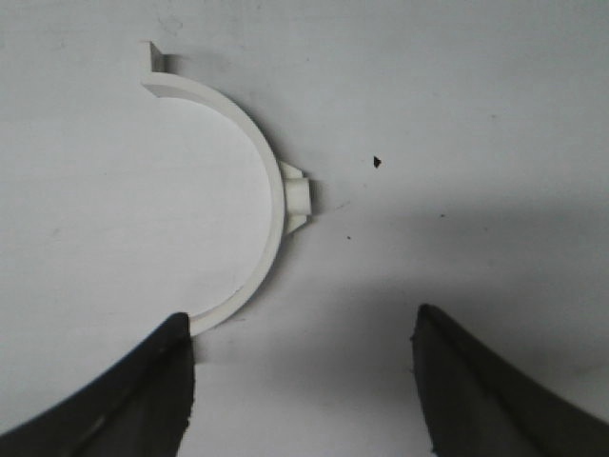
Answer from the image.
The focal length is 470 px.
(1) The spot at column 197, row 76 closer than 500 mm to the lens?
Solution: Yep.
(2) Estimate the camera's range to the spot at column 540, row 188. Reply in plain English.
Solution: Looks like 232 mm.
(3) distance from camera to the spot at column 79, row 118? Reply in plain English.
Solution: Somewhere near 238 mm.
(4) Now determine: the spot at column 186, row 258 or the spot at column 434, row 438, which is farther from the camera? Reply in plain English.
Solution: It's the spot at column 186, row 258.
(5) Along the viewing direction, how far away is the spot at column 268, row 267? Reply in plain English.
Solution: Roughly 215 mm from the viewpoint.
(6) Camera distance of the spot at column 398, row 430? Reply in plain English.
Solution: Somewhere near 227 mm.
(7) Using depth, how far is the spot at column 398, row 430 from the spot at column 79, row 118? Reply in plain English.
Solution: About 220 mm apart.
